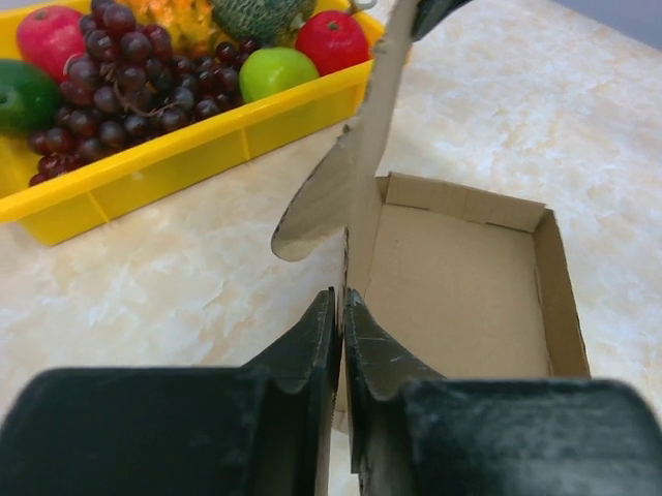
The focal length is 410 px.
[request] I want to know how far the green apple at 272,71 is from the camera. (Unit: centimetres) Digits only.
[reply] 34.2
[request] What's the straight-line gap from fingertip to the box at 458,269? (Unit: centimetres) Digits only.
[reply] 19.3
[request] Tell me how far the end effector's fingertips are from the green fruit at 31,100. (Unit: centimetres) Digits only.
[reply] 31.8
[request] What's the along-axis gap between the gripper tips and the yellow tray at 67,206? (Unit: centimetres) Digits only.
[reply] 12.0
